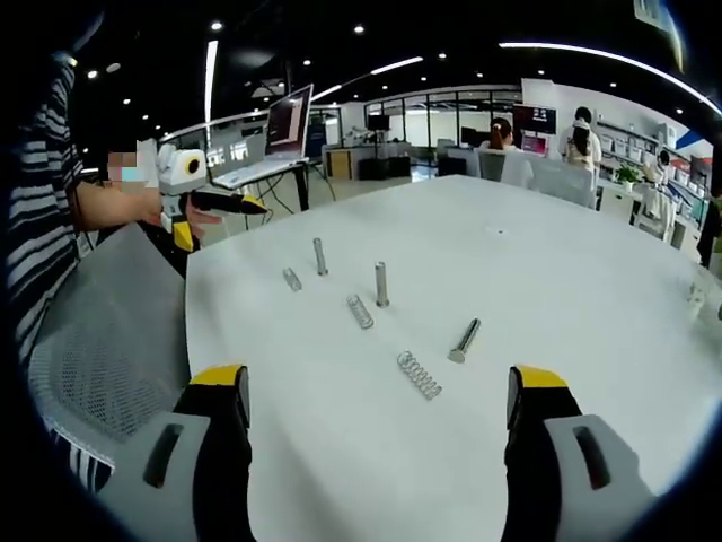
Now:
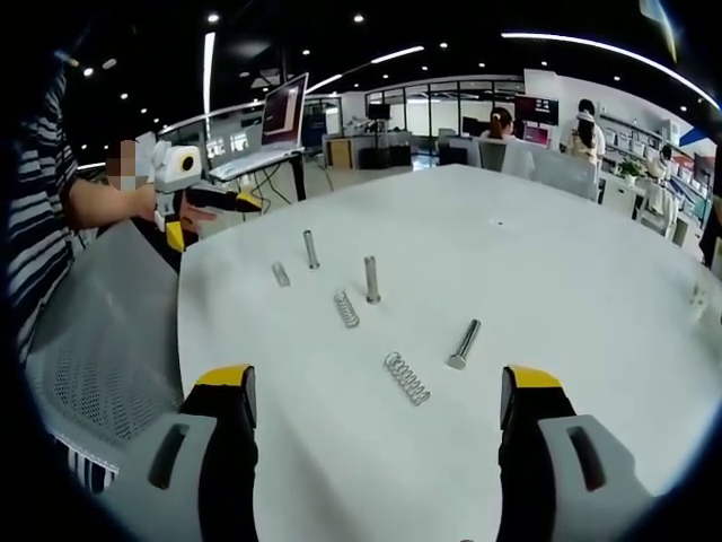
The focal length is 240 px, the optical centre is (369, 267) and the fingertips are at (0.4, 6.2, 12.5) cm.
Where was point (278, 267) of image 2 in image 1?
[289, 272]
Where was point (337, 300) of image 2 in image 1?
[351, 304]
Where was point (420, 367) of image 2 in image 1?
[428, 364]
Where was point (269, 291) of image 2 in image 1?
[280, 296]
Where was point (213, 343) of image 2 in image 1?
[221, 346]
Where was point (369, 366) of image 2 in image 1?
[382, 365]
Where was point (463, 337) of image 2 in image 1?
[464, 333]
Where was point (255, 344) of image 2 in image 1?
[268, 347]
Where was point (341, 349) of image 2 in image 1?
[354, 350]
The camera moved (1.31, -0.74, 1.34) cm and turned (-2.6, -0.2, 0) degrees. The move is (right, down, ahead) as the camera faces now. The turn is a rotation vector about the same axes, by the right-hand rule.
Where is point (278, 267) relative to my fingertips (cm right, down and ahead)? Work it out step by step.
In image 1: (289, 272)
Lens distortion: too large to triangulate
Depth by eye ≈ 34.6 cm
Right of the camera ≈ -13.9 cm
Down from the camera ≈ -0.1 cm
Offset = (right, down, depth) - fingertips = (-13.9, -0.1, 34.6) - (0.4, 6.2, 12.5) = (-14.3, -6.3, 22.1) cm
If I closed now, would that point be between the fingertips? no
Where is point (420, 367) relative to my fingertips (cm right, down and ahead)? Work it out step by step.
In image 1: (428, 364)
Lens distortion: small
Without the rotation = (428, 364) rotated by (2.6, 0.2, 0) degrees = (428, 352)
Disparity in y = 352 - 367 = -15 px
Pixels from centre = 352 - 267 = 85 px
Depth = (focal length × move down - pixels from centre × move ahead) / disparity = (240 × (-0.74) - 85 × 1.34) / (-15) = (-177.6 - 113.9) / (-15) = -291.5 / (-15) = 19.4 cm
Right of the camera ≈ 4.5 cm
Down from the camera ≈ 8.8 cm
Offset = (right, down, depth) - fingertips = (4.5, 8.8, 19.4) - (0.4, 6.2, 12.5) = (4.1, 2.6, 6.9) cm
If I closed now, would that point be between the fingertips? no
